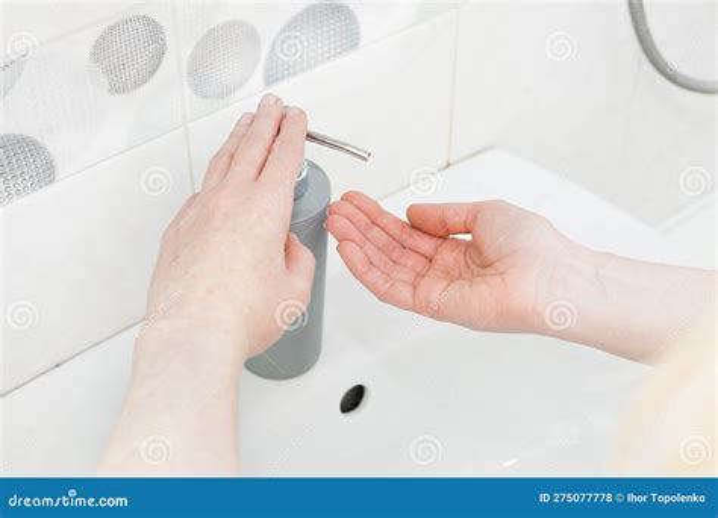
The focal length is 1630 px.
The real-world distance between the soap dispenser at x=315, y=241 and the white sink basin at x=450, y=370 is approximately 7.1 in.
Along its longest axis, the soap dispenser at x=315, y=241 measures 6.6 in.
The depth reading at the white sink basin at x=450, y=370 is 47.9 in.
